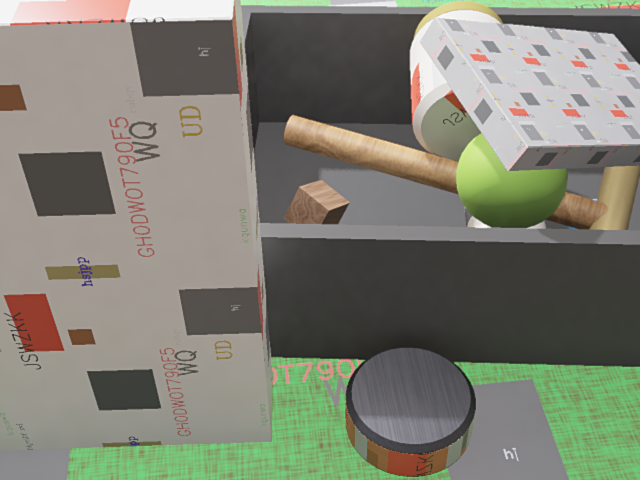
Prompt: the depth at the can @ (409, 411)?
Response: 561 mm.

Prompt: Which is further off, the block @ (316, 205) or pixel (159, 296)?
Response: The block @ (316, 205).

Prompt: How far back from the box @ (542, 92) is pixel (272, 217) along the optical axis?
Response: 154 mm.

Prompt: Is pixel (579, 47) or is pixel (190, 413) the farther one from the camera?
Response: Pixel (579, 47).

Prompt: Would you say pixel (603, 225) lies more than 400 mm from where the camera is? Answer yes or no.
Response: Yes.

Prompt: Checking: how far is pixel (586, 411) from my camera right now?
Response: 601 mm.

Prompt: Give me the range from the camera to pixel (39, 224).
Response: 449 mm.

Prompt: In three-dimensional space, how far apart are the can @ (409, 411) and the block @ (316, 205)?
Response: 160 mm.

